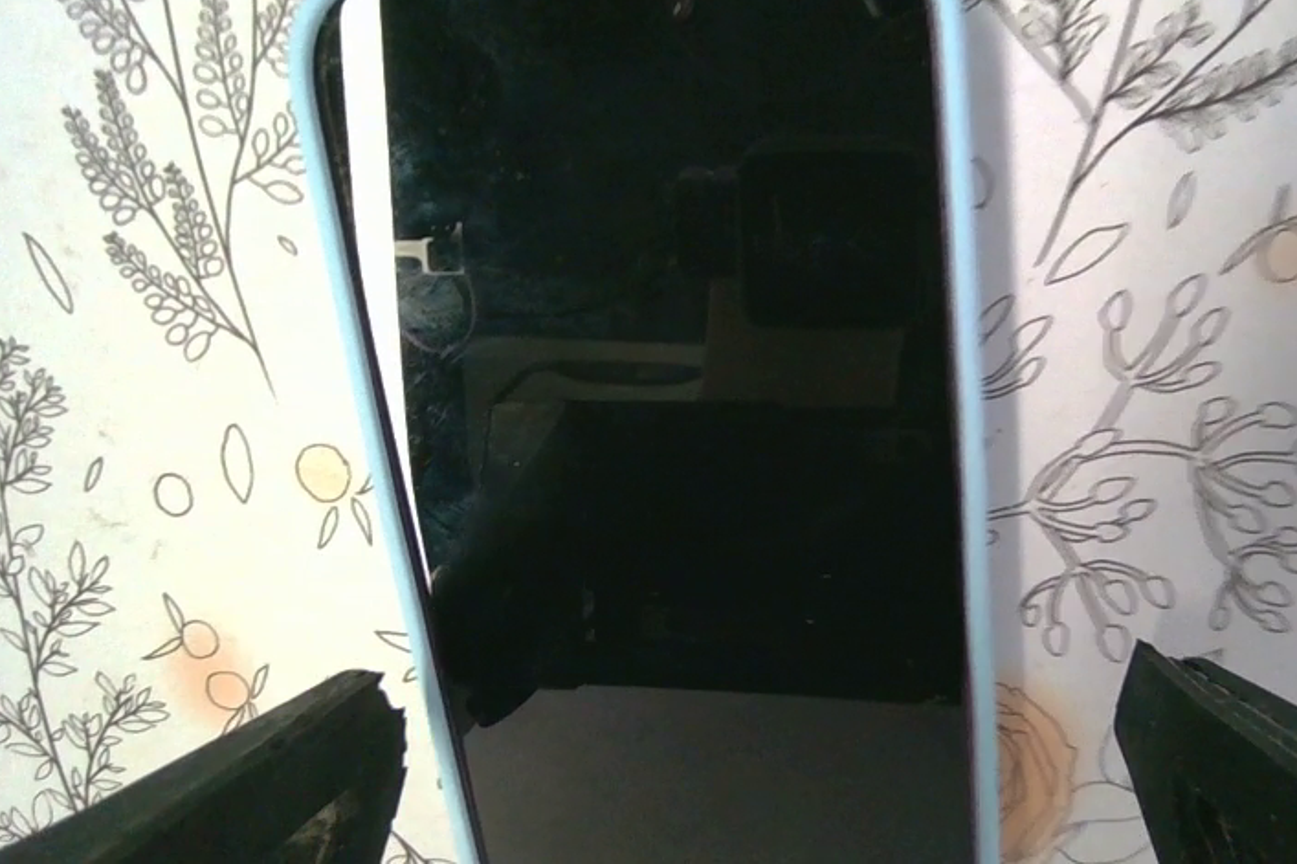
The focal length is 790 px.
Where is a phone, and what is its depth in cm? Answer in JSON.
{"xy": [641, 195], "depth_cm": 9.6}
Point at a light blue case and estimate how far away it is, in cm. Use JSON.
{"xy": [949, 37], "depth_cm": 9.0}
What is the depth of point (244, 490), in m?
0.112
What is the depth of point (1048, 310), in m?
0.103
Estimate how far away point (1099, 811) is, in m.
0.121
